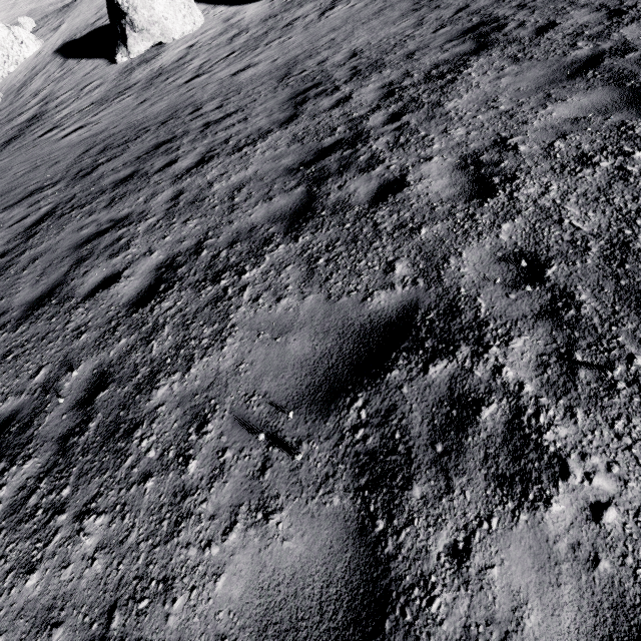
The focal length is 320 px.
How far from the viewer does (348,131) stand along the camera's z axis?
221 inches

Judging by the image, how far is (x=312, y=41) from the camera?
11.5 meters

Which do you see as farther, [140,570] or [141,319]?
[141,319]

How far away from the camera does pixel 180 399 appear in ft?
9.11

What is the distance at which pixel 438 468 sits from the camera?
1.87 meters

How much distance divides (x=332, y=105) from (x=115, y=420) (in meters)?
7.02

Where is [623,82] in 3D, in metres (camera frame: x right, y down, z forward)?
(3.85, -3.02, 4.07)

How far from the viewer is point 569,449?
1.75m

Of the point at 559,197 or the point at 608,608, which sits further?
the point at 559,197

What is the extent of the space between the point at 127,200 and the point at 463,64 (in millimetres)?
7165

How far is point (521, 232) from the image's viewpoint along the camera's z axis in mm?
2857

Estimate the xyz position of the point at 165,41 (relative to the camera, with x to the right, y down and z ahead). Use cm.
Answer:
(-918, -1655, 1902)

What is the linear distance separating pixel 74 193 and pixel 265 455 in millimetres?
9164

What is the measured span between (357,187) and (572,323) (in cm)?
299

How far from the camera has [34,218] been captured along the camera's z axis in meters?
7.64

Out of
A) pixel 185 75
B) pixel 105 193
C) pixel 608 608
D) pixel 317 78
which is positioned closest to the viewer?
pixel 608 608

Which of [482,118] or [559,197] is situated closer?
[559,197]

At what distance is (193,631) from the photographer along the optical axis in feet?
5.68

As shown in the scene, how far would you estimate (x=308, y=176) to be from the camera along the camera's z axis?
4.91 metres

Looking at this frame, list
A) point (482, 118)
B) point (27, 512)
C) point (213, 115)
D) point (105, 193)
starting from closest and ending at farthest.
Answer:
1. point (27, 512)
2. point (482, 118)
3. point (105, 193)
4. point (213, 115)

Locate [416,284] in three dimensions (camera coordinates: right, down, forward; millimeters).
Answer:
(842, -313, 2820)

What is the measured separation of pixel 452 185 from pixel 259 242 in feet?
7.77

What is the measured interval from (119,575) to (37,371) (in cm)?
280
